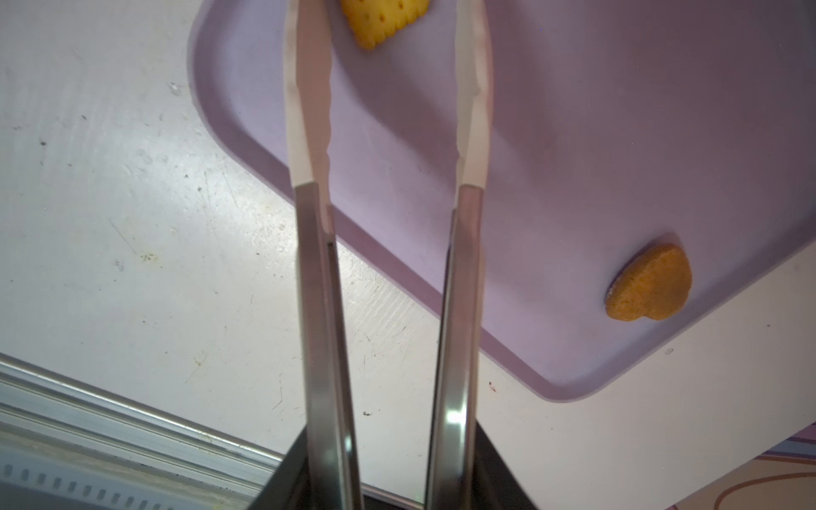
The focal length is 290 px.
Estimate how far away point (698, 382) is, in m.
0.243
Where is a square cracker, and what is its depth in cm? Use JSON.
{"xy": [383, 20], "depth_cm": 11.8}
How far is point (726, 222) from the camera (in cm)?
18.0
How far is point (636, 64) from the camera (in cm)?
14.0
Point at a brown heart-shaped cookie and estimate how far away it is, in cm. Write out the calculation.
Location: (649, 283)
Edge pixels: (612, 283), (691, 281)
Apparent size = sqrt((691 - 612)^2 + (283 - 281)^2) = 79 px
True size: about 4.9 cm
Depth = focal length * true size / apparent size = 290 * 4.9 / 79 = 18.0 cm
